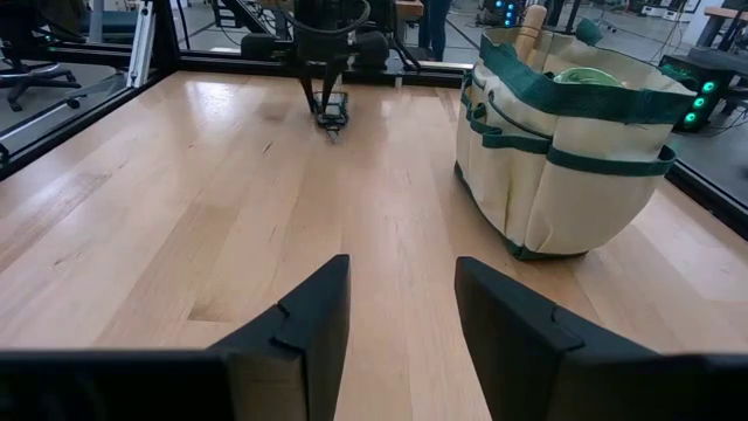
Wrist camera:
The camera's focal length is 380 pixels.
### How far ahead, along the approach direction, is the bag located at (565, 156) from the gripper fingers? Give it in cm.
14.7 centimetres

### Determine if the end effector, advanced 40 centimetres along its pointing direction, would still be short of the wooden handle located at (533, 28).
no

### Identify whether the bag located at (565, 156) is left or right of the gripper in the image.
right

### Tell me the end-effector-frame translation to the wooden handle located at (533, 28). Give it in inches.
right: 5.0 inches / up: 3.5 inches / forward: 10.4 inches

